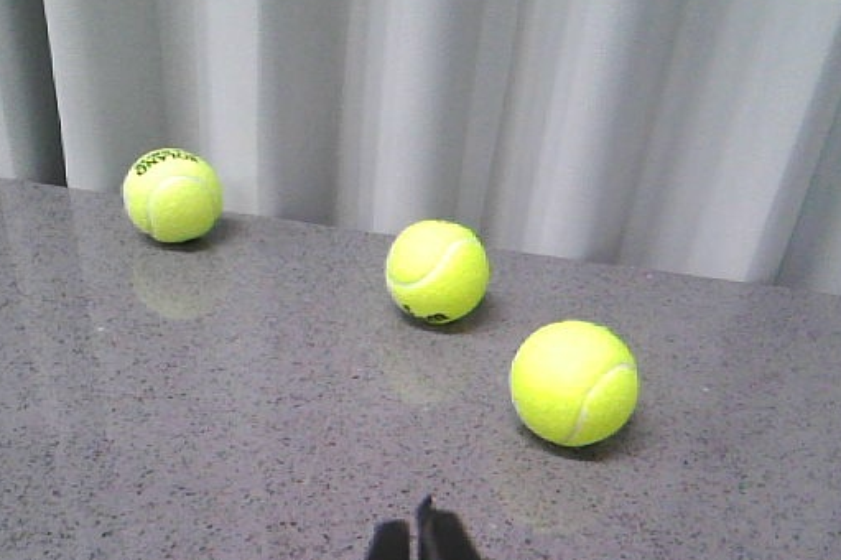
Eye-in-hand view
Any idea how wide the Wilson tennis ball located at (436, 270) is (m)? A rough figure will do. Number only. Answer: 0.07
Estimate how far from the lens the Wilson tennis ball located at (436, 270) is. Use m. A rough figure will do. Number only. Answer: 0.50
